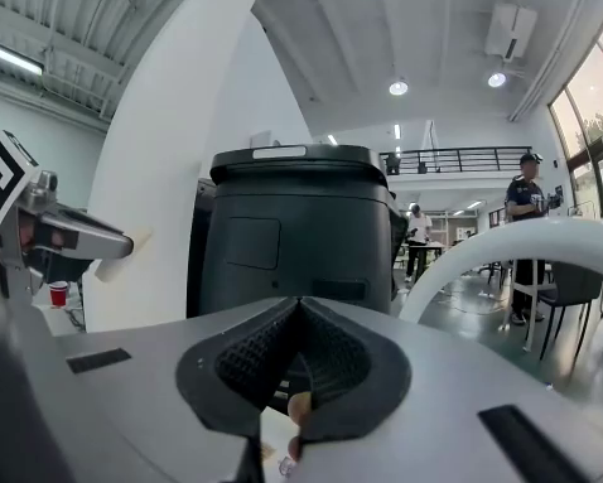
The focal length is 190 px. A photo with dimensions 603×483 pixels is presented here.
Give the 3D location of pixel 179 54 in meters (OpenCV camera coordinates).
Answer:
(-0.342, -0.495, 0.312)

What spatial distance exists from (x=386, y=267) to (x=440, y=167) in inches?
239.52

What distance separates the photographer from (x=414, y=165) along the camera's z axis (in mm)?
5380

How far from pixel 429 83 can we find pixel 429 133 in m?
1.607

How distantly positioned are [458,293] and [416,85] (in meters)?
5.967

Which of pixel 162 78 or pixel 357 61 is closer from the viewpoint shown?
pixel 162 78

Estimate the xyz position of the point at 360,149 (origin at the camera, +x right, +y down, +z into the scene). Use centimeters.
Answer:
(13.4, -20.4, 38.5)

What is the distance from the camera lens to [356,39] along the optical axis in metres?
3.209

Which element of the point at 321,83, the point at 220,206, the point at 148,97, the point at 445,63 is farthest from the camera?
the point at 321,83

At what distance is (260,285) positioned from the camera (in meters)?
0.473

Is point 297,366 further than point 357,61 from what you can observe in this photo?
No

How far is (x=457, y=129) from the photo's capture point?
4118 mm

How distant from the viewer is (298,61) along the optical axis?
4081 millimetres

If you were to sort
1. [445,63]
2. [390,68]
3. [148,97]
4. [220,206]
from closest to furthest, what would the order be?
[148,97] → [220,206] → [445,63] → [390,68]

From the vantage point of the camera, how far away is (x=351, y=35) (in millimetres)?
3124

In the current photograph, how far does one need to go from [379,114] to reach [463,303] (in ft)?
19.690

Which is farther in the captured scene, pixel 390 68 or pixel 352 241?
pixel 390 68

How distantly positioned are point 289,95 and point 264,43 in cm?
91.8

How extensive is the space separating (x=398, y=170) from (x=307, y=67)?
173.80 inches

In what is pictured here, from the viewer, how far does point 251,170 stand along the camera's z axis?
465 millimetres

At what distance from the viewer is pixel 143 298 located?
1.222ft

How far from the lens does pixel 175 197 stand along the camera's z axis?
424 mm

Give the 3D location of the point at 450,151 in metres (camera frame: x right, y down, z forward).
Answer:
(4.437, -2.442, 4.347)
